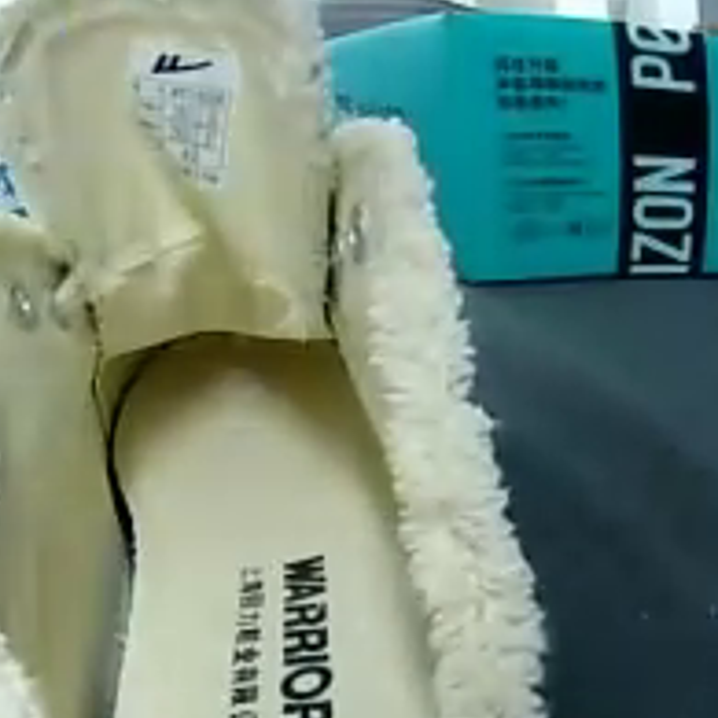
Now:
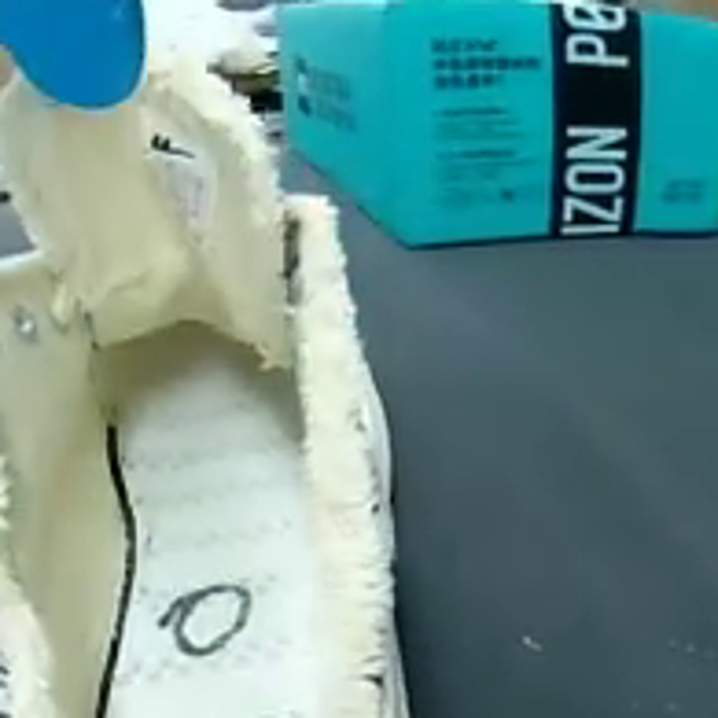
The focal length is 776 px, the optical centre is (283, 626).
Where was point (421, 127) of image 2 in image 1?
[485, 151]
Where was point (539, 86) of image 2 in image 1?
[604, 110]
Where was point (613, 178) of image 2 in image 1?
[681, 213]
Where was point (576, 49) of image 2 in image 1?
[641, 72]
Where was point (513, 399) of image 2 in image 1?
[606, 435]
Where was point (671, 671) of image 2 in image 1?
out of view
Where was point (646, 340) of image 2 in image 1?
out of view
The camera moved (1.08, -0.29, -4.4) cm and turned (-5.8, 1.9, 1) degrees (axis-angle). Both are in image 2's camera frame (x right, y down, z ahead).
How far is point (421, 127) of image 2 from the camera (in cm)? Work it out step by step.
Same point in image 1: (485, 151)
Lens distortion: too large to triangulate
Estimated depth: about 34.0 cm
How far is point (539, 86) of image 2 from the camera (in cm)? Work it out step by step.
Same point in image 1: (604, 110)
Lens distortion: too large to triangulate
Estimated depth: about 32.5 cm
